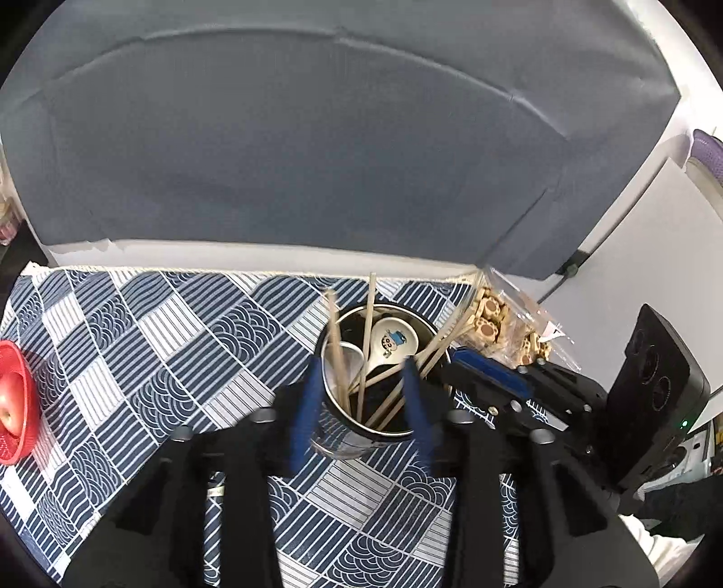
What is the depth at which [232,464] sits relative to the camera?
2.32 inches

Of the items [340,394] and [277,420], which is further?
[340,394]

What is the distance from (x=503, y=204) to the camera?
1.243ft

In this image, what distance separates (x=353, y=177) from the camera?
325 mm

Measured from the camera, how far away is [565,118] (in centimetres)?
24.4

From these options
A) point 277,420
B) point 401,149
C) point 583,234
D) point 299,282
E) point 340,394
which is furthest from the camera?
point 583,234

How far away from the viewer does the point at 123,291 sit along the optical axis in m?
0.295

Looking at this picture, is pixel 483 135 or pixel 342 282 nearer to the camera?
pixel 483 135

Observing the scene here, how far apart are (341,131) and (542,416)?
522 mm

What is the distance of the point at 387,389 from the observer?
23.0 cm

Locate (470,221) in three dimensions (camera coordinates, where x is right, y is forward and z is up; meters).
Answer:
(0.175, 0.410, 0.115)

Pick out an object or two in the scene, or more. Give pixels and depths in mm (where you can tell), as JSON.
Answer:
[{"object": "steel cup", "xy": [344, 434]}, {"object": "apple", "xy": [14, 398]}, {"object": "white cartoon spoon", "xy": [393, 339], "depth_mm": 234}]

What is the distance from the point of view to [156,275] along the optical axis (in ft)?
1.075

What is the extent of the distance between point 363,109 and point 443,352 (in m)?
0.252

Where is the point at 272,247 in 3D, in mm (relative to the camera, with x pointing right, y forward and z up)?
(-135, 410, 71)

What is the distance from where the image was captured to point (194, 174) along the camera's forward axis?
27.9 centimetres

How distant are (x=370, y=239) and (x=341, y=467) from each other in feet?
1.051

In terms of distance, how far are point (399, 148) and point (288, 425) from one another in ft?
1.017
